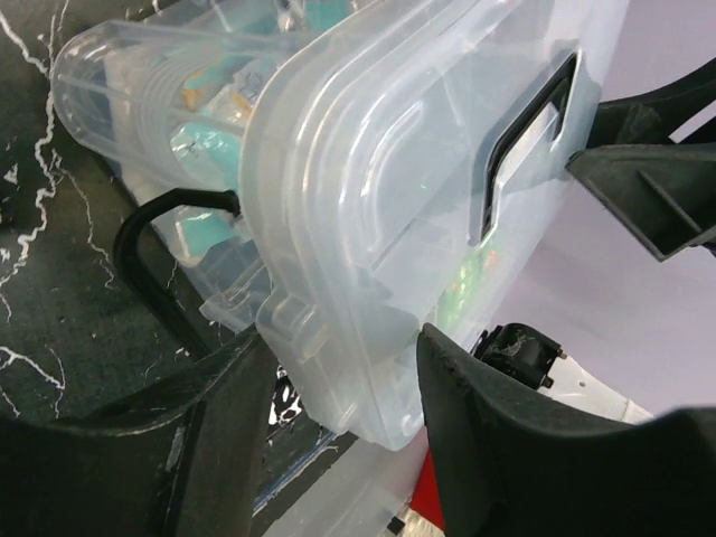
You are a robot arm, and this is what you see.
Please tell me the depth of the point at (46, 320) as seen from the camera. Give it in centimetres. Depth: 17.9cm.
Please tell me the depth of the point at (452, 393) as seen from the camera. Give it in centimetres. Depth: 9.0cm.
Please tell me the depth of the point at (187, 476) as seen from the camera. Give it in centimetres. Depth: 6.7cm.
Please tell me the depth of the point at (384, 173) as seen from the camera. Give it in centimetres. Depth: 10.3cm.
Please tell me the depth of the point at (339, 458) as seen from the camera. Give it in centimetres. Depth: 49.5cm.
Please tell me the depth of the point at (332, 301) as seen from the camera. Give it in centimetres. Depth: 11.0cm.
